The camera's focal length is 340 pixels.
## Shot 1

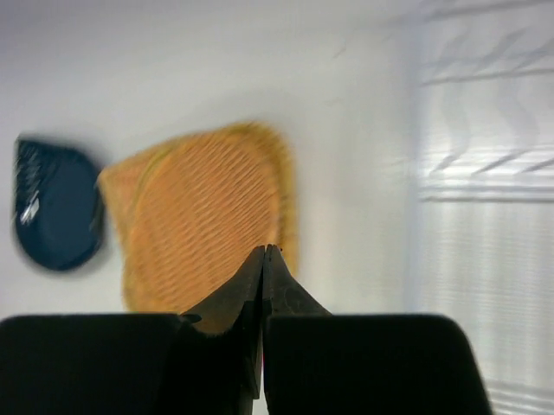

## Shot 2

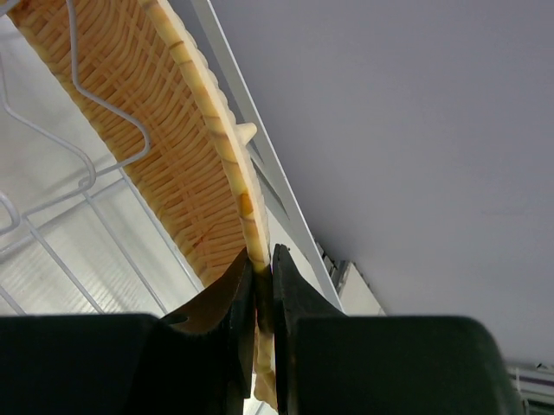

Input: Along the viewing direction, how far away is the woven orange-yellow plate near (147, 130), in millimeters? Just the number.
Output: 168
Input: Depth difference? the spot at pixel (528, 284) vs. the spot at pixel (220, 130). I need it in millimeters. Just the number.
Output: 308
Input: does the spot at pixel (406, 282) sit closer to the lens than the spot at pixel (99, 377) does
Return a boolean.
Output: False
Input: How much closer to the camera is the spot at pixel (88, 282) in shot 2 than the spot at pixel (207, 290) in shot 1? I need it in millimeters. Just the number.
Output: 59
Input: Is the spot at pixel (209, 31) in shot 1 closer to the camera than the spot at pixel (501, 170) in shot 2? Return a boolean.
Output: False
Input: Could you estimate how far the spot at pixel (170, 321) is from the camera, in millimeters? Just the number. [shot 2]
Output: 71
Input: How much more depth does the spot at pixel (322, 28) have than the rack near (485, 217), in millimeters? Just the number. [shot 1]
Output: 69
